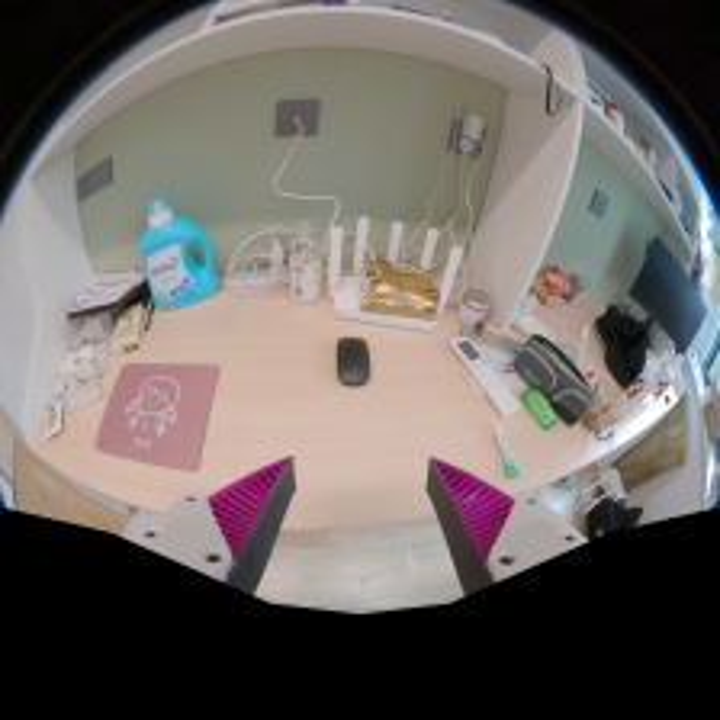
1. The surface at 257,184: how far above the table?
248 millimetres
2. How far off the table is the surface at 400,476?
0 millimetres
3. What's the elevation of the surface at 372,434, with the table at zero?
0 millimetres
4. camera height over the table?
393 millimetres
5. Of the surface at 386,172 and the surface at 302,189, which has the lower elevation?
the surface at 302,189
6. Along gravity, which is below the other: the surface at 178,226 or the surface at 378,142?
the surface at 178,226
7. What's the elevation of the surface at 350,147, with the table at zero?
334 millimetres
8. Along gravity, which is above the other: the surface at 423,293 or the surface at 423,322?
the surface at 423,293
